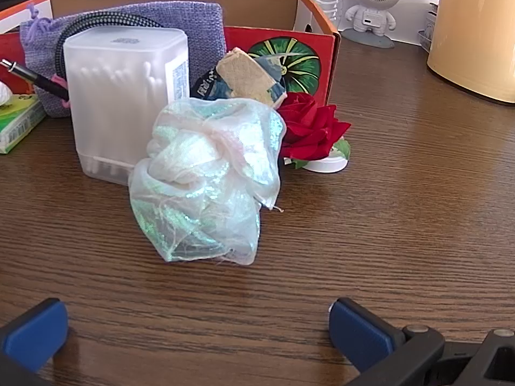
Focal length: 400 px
Pushing the green packet at 4,127 rightward: does that bring it nearer the image centre?
Answer:
Yes.
Would pulling the snack packet at 242,79 toward the green packet at 4,127 mean dragging it to the right in the image?
Answer:
No.
